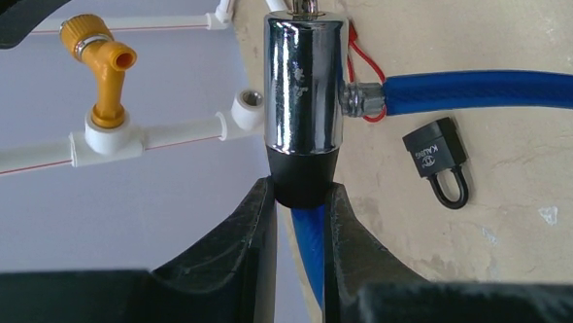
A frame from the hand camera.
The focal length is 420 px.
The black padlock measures 5 cm across.
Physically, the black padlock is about 9 cm in length.
